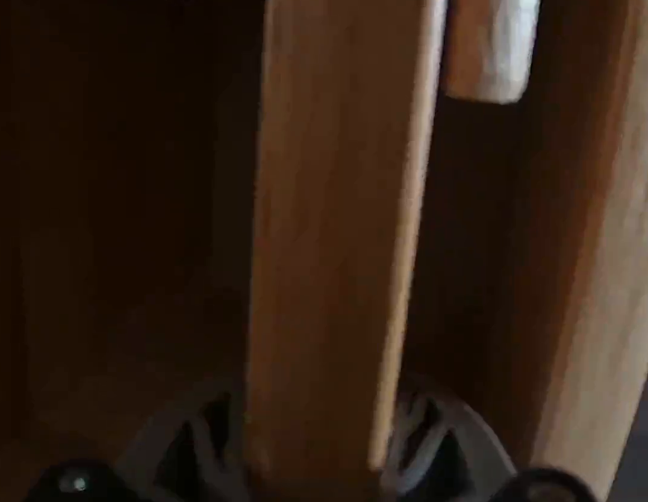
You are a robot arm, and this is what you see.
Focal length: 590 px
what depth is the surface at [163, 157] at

328 mm

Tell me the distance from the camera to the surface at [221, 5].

351 mm

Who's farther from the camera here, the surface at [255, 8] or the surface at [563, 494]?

The surface at [255, 8]

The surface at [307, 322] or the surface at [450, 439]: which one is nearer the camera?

The surface at [307, 322]

